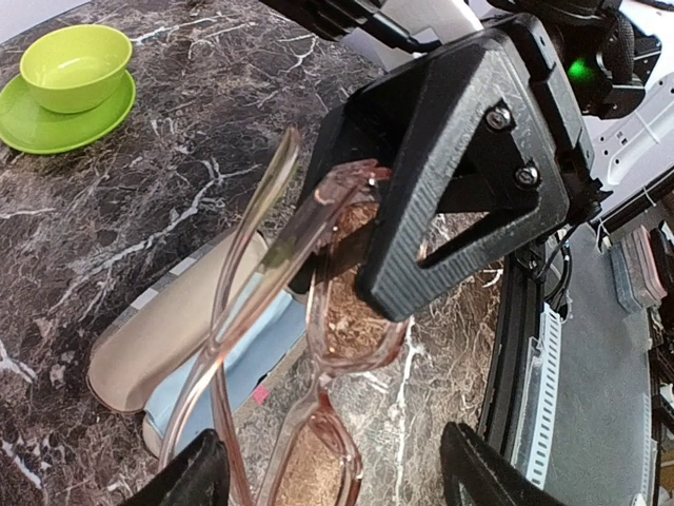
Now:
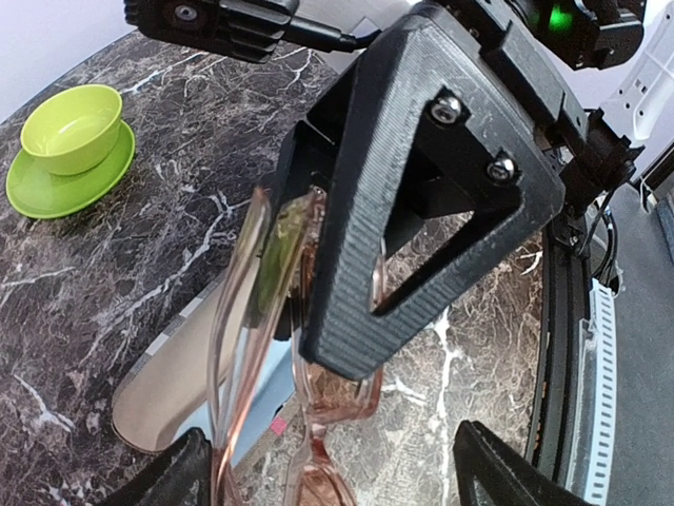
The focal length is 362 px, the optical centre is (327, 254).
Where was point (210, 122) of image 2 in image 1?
[210, 89]
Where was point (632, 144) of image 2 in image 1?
[603, 188]
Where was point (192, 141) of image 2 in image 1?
[190, 104]
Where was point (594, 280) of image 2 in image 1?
[545, 304]
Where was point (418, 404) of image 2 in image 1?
[381, 392]
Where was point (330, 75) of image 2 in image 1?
[330, 67]
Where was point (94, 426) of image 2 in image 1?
[58, 379]
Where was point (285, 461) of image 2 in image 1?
[253, 433]
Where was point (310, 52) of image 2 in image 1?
[314, 41]
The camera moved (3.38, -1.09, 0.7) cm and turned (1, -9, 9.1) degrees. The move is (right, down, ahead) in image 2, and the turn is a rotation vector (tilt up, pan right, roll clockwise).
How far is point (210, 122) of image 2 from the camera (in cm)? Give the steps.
Same point in image 1: (210, 89)
Lens distortion: too large to triangulate
Depth by eye ~ 38.2 cm
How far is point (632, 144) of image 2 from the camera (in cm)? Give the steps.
Same point in image 1: (603, 188)
Lens distortion: too large to triangulate
Depth by eye ~ 29.4 cm
